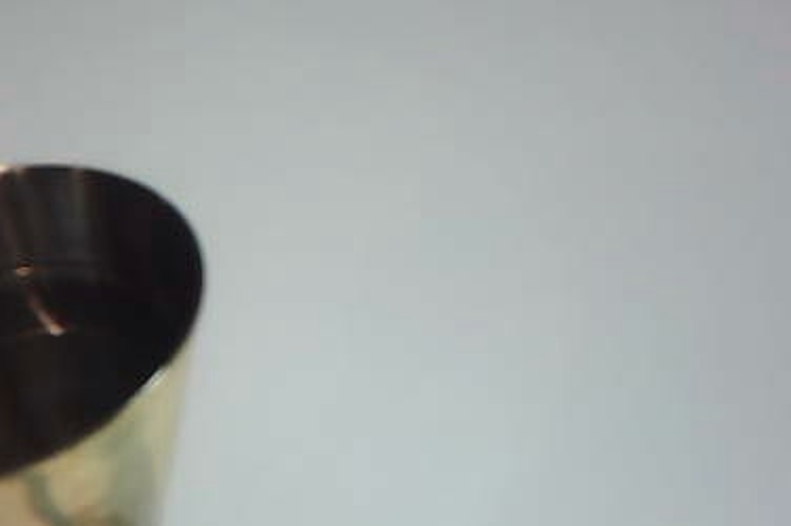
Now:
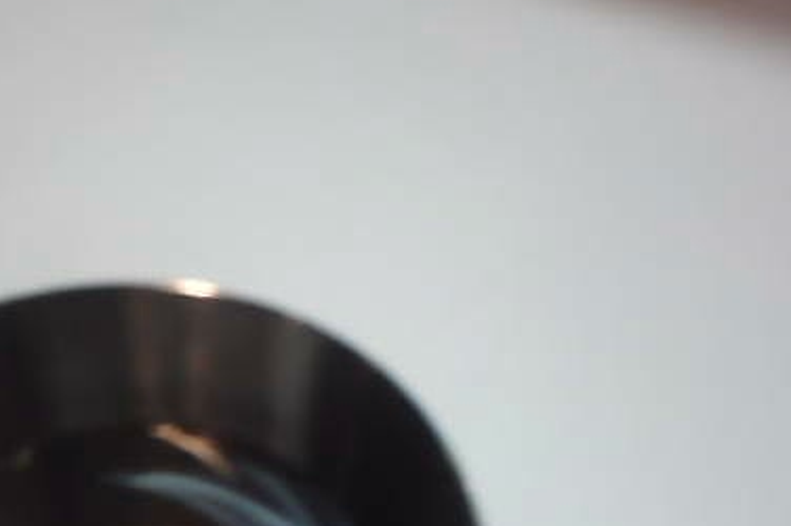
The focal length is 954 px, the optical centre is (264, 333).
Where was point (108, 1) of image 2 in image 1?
out of view
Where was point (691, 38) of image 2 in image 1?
out of view
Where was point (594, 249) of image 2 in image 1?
[515, 125]
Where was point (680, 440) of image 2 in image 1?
[598, 269]
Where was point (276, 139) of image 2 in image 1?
[216, 66]
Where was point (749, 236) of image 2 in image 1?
[659, 101]
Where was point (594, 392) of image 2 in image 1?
[517, 238]
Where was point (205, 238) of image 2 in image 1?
[151, 152]
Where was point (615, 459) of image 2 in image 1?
[538, 290]
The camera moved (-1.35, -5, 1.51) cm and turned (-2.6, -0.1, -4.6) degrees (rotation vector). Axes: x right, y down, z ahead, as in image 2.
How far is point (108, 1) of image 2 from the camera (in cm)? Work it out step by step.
Same point in image 1: out of view, so can't triangulate
Estimated depth ≈ 43.1 cm
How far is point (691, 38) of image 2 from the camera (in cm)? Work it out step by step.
Same point in image 1: out of view, so can't triangulate
Estimated depth ≈ 37.3 cm
